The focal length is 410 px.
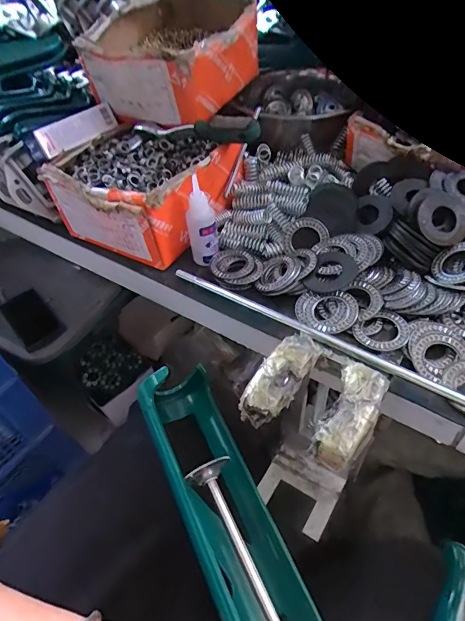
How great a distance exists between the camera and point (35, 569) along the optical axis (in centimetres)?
30.9

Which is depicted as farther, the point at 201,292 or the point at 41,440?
the point at 41,440

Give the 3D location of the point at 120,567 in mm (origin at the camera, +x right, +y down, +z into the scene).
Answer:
(-85, 195, 311)

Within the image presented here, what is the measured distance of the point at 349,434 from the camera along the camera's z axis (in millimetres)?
227

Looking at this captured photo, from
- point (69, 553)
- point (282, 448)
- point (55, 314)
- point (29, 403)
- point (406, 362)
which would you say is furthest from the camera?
point (55, 314)

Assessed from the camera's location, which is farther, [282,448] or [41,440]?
[41,440]

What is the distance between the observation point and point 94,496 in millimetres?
338

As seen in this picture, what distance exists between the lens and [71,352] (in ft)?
2.728

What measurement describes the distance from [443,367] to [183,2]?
0.479 meters

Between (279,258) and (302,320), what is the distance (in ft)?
0.235

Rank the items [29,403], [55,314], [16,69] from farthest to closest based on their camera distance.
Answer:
[55,314], [29,403], [16,69]

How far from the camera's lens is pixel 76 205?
1.224ft

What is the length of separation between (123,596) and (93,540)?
46 mm

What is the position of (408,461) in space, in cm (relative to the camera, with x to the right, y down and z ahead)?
(21.1, 18.2, 48.6)

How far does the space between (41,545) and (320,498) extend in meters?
0.226

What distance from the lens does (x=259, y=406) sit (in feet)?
0.798

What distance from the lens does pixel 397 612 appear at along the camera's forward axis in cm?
26.8

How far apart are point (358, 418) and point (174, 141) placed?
0.327 meters

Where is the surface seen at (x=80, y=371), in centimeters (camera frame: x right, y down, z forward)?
(-31.5, 12.7, 85.3)

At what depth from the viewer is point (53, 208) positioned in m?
0.430

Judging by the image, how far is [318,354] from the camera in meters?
0.270

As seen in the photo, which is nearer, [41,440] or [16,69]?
[16,69]
